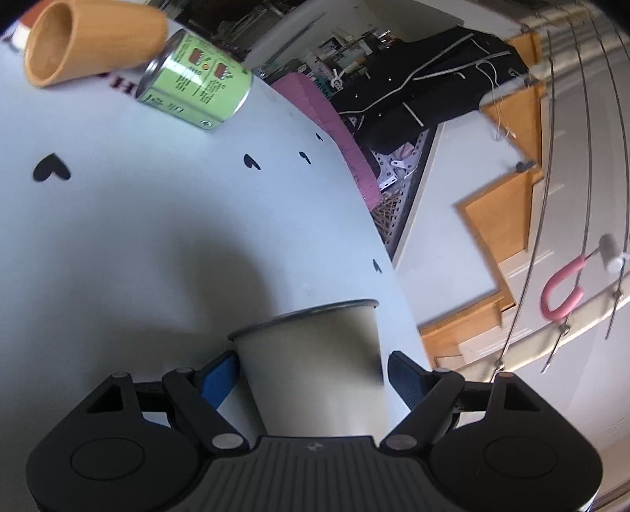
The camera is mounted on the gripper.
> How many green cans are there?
There is one green can.
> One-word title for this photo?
Gripping
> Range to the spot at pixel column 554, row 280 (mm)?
About 500mm
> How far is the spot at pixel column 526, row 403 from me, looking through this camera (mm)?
About 70mm
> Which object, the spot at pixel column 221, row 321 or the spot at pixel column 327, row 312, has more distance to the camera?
The spot at pixel column 221, row 321
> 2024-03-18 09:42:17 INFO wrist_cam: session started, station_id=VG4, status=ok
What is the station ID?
VG4
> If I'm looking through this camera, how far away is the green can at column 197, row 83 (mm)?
About 174mm
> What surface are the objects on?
They are on a pale tabletop with small dark heart shapes on it.
